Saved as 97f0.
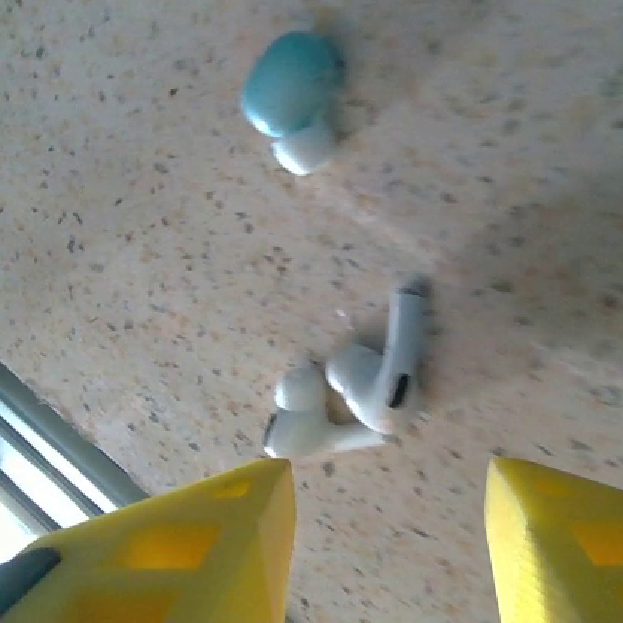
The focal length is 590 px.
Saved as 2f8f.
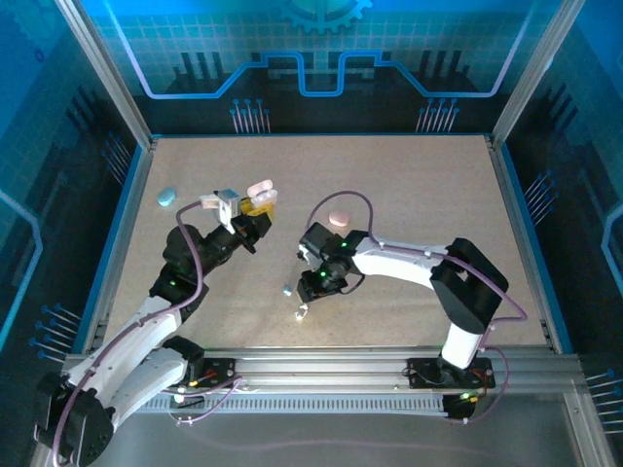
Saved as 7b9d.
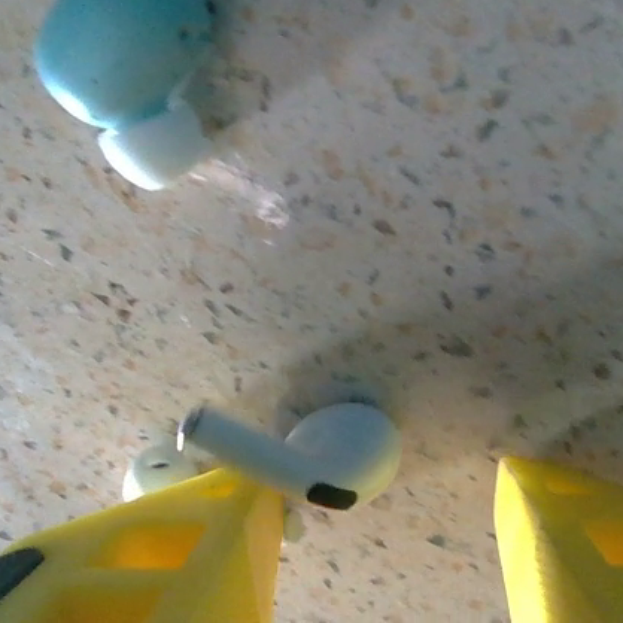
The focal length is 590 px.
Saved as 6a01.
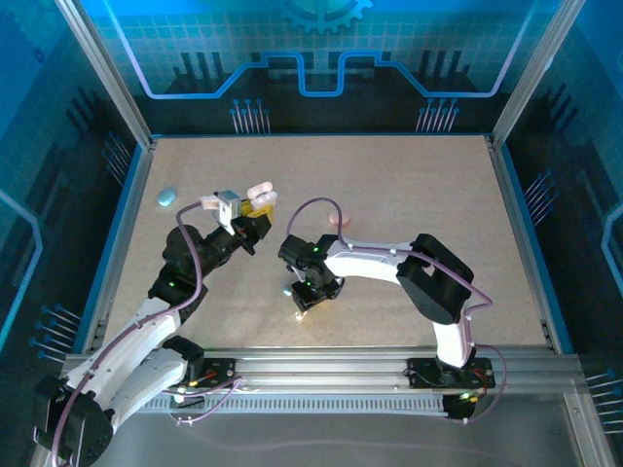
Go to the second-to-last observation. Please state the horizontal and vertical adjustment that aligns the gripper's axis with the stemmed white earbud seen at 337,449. Left: 0.8 centimeters and up: 1.1 centimeters.
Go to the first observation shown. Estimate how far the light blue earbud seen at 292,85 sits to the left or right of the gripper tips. Left: 1.8 centimeters.
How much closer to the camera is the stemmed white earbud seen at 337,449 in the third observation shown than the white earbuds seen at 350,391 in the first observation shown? 4.1 centimeters.
